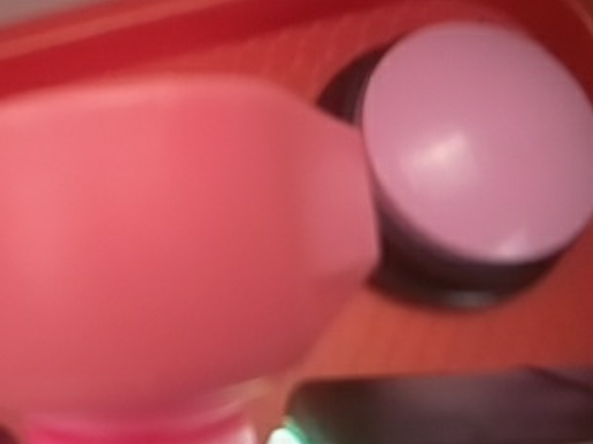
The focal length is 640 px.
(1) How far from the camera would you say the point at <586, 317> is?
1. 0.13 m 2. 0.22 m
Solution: 2.
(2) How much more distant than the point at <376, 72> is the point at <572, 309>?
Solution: 0.04 m
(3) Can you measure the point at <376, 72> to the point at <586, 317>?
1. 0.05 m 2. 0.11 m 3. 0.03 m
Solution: 2.
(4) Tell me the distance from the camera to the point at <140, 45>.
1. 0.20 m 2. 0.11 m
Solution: 1.
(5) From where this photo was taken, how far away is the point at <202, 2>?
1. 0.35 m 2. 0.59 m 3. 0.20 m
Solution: 3.
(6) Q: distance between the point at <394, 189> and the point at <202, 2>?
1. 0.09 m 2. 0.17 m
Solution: 1.
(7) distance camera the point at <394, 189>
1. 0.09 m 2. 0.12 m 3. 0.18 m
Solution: 3.
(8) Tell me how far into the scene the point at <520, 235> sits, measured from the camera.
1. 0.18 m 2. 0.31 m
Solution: 1.
